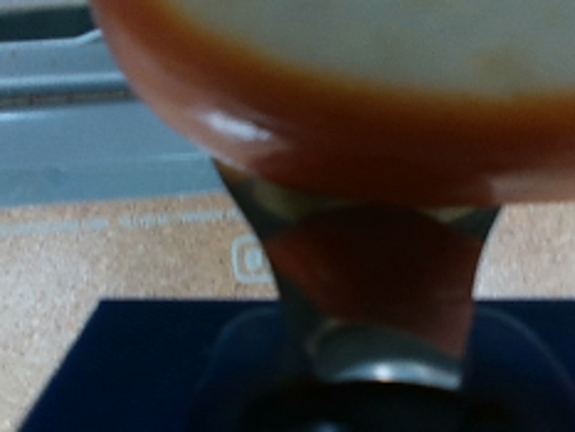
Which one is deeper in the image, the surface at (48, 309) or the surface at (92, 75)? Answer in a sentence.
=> The surface at (48, 309) is further away.
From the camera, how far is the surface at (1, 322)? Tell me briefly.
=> 24.1 centimetres or so.
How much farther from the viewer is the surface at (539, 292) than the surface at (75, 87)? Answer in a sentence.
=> The gap is 8.2 centimetres.
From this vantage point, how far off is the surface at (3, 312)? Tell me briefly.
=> Close to 24.1 centimetres.
